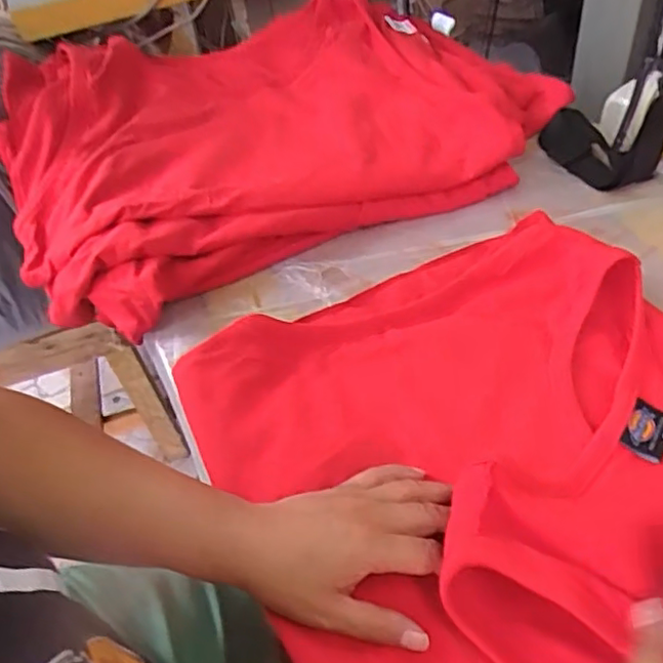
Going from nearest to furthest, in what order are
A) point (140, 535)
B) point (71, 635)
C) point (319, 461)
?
point (71, 635)
point (140, 535)
point (319, 461)

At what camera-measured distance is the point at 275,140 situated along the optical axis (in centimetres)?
68.4

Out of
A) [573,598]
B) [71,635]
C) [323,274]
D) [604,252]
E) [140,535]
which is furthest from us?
[323,274]

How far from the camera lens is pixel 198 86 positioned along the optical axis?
75.6 centimetres

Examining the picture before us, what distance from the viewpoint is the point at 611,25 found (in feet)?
3.55

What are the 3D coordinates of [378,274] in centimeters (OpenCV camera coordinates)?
(4.1, -5.0, 56.3)

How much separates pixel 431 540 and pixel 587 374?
0.590 feet

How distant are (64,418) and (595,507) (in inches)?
12.85

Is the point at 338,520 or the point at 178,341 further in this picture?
the point at 178,341

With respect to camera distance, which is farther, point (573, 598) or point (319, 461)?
point (319, 461)

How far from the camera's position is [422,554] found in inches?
14.30

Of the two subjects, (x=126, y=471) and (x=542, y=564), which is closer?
(x=542, y=564)

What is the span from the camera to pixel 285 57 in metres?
0.75

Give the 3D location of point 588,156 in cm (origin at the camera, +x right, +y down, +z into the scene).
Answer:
(24.7, -16.8, 61.2)

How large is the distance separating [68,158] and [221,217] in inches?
7.27

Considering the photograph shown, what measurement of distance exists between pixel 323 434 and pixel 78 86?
472mm

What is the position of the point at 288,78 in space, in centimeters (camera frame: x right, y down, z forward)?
(-5.0, -29.6, 75.7)

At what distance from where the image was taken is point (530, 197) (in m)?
0.60

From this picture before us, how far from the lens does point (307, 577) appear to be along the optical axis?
355mm

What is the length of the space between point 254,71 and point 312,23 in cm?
9.7

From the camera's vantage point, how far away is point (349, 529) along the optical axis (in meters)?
0.36

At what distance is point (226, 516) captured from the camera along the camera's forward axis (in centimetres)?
37.7

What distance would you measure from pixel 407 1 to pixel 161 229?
32.75 inches
